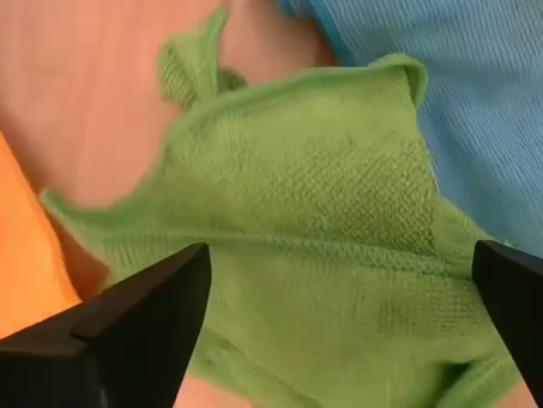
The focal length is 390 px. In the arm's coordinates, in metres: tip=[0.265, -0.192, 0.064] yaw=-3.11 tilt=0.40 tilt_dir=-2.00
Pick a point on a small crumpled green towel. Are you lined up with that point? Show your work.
Small crumpled green towel: at (313, 204)
Spot straight below the gripper: (335, 260)
Gap right in the image ≈ -0.005 m
Gap up in the image ≈ 0.016 m
Image right, in the arm's axes = (cos(yaw), sin(yaw)) = (cos(-3.11), sin(-3.11)) = (-1.000, -0.032)
Image up, in the arm's axes = (-sin(yaw), cos(yaw)) = (0.032, -1.000)
Move = gap right × image right + gap up × image up = -0.005 × (-1.000, -0.032) + 0.016 × (0.032, -1.000) = (0.006, -0.016) m
Target = tip + move = (0.265, -0.192) + (0.006, -0.016) = (0.271, -0.208) m
Length of the move = √(0.006² + (-0.016)²) = 0.017 m
Lined up (within 0.02 m)? 0.017 < 0.02, so yes
